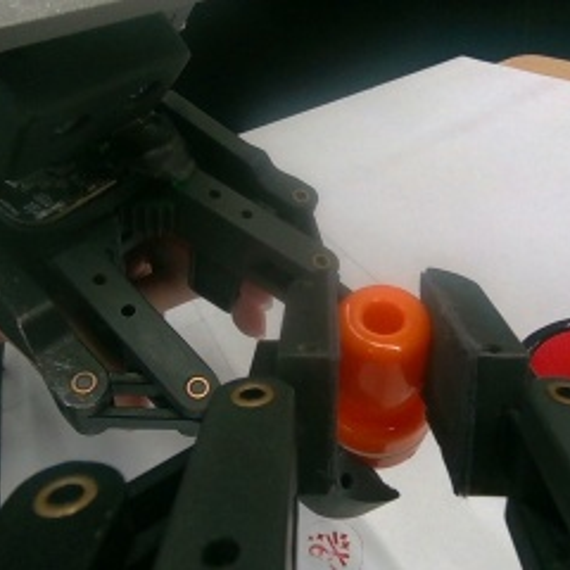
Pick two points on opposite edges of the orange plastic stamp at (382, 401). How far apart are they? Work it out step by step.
Physical size ≈ 3.3 cm
Endpoints: (381, 466), (385, 286)
Size in pixels = √((385 − 381)² + (466 − 286)²) = 180 px
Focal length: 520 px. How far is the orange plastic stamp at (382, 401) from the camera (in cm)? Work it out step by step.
Depth = focal length × physical size ÷ size in pixels = 520 × 3.3 ÷ 180 = 9.5 cm
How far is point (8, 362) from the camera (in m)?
0.280
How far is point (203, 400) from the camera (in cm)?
10.7
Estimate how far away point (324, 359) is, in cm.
7.2
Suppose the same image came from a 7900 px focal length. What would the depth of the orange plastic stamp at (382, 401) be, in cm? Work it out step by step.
Depth = focal length × physical size ÷ size in pixels = 7900 × 3.3 ÷ 180 = 144.8 cm
